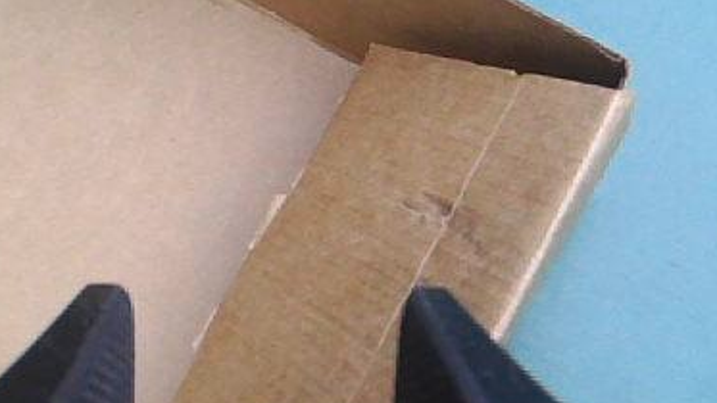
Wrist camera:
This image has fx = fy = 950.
> I need to know whether the box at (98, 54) is less than 100 millimeters from the hand's fingertips.
no
